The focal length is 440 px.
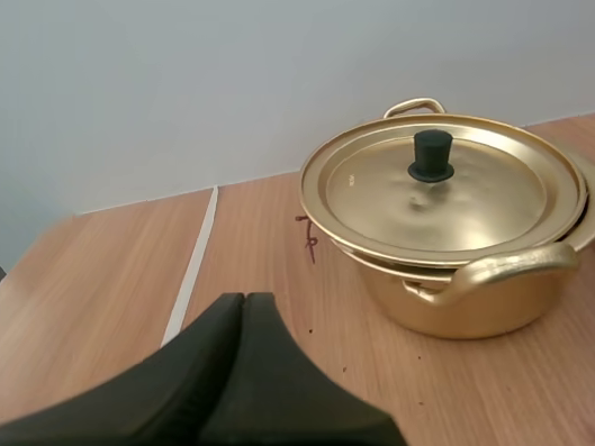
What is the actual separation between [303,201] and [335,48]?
218mm

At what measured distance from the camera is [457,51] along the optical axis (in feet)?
1.372

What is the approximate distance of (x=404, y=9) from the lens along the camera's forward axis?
0.398 metres

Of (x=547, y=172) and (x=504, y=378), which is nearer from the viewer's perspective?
(x=504, y=378)

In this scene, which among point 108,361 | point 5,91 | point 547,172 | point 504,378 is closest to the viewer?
point 504,378

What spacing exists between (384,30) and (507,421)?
342 millimetres

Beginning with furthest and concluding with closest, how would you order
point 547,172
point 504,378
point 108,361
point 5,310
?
point 5,310 > point 108,361 > point 547,172 > point 504,378

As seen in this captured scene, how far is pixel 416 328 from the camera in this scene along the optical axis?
0.263 metres

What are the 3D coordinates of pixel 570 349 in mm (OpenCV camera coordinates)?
(151, 70, 239)

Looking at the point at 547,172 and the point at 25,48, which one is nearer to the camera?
the point at 547,172

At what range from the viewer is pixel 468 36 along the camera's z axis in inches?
16.15

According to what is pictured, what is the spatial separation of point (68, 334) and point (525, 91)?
0.482 metres

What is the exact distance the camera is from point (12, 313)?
395mm

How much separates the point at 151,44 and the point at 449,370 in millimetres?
385

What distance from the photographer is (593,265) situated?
28.5 cm

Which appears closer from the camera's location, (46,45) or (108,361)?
(108,361)

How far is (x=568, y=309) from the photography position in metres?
0.261

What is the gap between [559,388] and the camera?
22.3 centimetres

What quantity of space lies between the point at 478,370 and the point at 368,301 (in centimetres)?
8.6

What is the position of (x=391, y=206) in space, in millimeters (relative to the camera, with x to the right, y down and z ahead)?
(56, -10, 258)

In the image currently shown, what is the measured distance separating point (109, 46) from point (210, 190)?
0.180m

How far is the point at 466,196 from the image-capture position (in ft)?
0.827

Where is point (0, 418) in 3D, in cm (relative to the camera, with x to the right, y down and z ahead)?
(-20.0, 13.2, 29.4)
